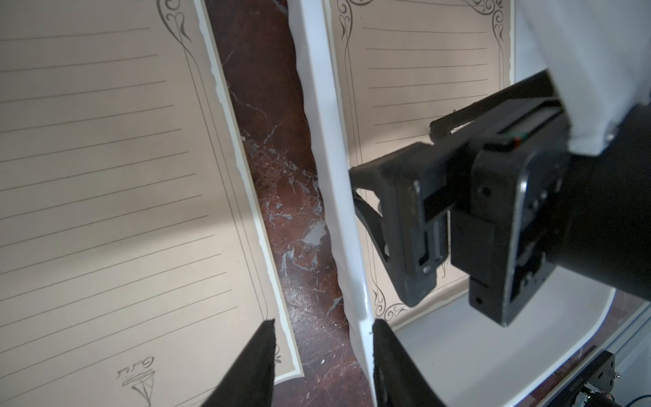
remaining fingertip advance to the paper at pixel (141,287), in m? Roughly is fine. 0.04
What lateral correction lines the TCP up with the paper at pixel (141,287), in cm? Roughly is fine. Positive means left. +11
